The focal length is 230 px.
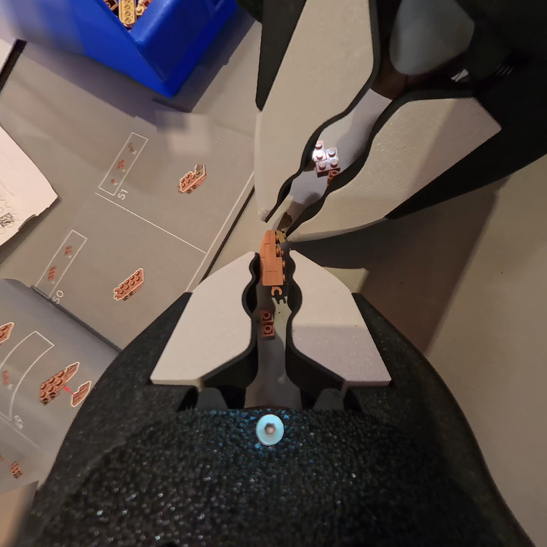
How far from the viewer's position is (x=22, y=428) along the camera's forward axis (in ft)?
0.446

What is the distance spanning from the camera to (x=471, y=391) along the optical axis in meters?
0.128

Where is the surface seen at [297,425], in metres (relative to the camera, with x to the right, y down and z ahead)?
(0.005, 0.033, 0.050)

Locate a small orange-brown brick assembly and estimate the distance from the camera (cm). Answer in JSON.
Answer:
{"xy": [269, 263], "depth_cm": 13.2}

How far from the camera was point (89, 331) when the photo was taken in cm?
16.8

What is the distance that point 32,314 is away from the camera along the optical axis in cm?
15.1

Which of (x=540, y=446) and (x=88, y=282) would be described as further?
(x=88, y=282)

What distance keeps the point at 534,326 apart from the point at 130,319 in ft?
0.825

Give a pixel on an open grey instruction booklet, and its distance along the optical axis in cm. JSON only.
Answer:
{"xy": [133, 221], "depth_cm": 18.0}

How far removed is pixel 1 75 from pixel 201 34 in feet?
0.763

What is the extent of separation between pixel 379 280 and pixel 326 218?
0.213 feet

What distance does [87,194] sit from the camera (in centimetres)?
19.3

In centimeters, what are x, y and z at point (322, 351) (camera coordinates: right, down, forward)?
(1.5, 2.4, 7.0)

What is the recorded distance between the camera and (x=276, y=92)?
3.19 inches

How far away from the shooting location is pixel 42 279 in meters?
0.184

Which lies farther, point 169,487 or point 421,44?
point 421,44

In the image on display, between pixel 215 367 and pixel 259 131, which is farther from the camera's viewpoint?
pixel 259 131

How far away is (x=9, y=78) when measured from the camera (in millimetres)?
234

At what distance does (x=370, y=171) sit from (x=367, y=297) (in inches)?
3.25
